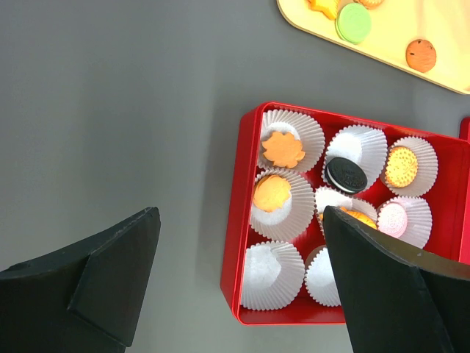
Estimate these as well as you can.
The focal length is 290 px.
Which side of the green disc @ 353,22, left or right in the image, would need padding to protect it from a sideways knock against the white paper cup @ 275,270?

Left

Which way should the camera pan to push the green disc further from the centre of the view, right or left?

Left

Is there more horizontal room between the tray @ 400,21 and the left edge of the photo than between it and the right edge?

Yes

If a gradient fades the image to black at its top edge, which of the green disc or the white paper cup would be dimmed more?

The green disc

